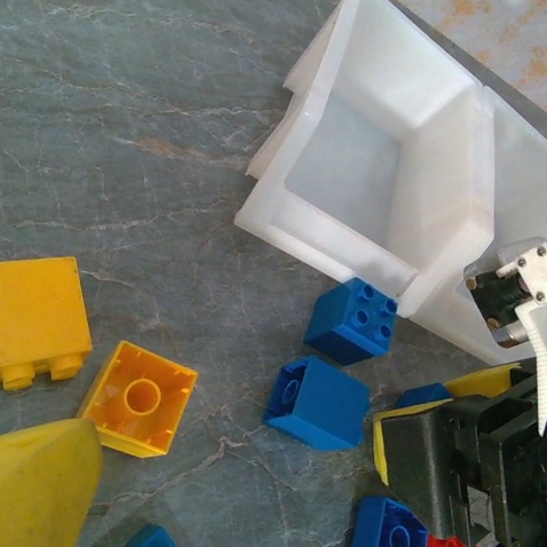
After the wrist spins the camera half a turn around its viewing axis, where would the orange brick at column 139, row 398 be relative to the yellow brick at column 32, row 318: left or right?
left
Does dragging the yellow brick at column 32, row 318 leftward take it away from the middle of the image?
yes
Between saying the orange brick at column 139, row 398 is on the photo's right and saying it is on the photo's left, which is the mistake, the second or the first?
the first
